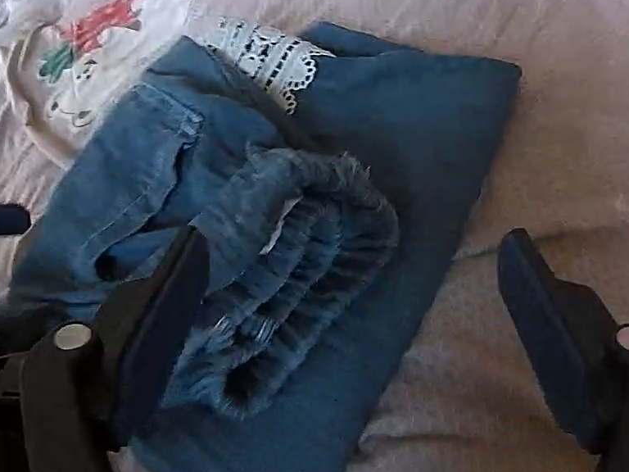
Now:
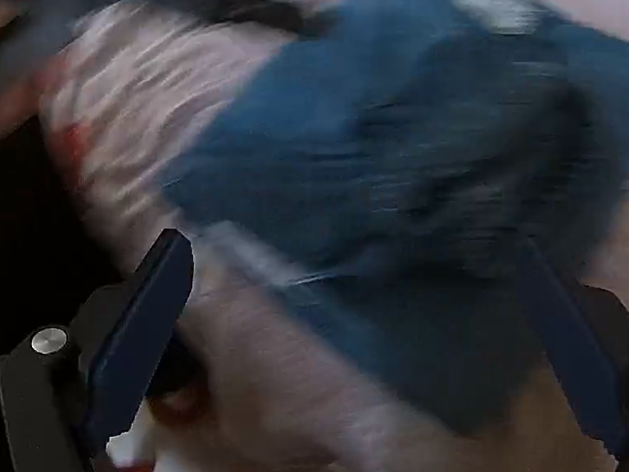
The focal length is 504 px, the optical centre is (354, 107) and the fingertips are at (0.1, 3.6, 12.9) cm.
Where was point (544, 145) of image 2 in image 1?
[293, 253]
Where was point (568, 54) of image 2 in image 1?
[370, 98]
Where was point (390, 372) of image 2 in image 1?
out of view
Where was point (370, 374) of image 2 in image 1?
out of view
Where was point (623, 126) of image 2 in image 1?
[445, 178]
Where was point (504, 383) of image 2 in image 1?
out of view
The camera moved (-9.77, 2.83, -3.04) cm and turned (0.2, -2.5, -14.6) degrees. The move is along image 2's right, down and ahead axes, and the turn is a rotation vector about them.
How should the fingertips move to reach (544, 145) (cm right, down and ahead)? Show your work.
Match in image 1: (293, 253)
Lens distortion: small
Corrected for the turn = (293, 253) rotated by (-0.2, 2.5, 14.6) degrees = (280, 237)
Shift in x = 280 − 544 = -264 px
Pixels from centre = 280 − 354 = -74 px
Depth = (focal length × move right − pixels from centre × move ahead) / shift = (504 × (-9.77) − (-74) × (-3.04)) / (-264) = (-4924.08 − 224.96) / (-264) = -5149.04 / (-264) = 19.5 cm
Right of the camera ≈ 7.8 cm
Down from the camera ≈ 1.5 cm
Offset = (right, down, depth) − fingertips = (7.8, 1.5, 19.5) − (0.1, 3.6, 12.9) = (7.7, -2.1, 6.6) cm
Between the fingers? no
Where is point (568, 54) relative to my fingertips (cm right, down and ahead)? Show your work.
Match in image 1: (370, 98)
Lens distortion: too large to triangulate
Depth ≈ 25.4 cm
Right of the camera ≈ 11.6 cm
Down from the camera ≈ -2.9 cm
Offset = (right, down, depth) − fingertips = (11.6, -2.9, 25.4) − (0.1, 3.6, 12.9) = (11.5, -6.5, 12.5) cm
Between the fingers? no
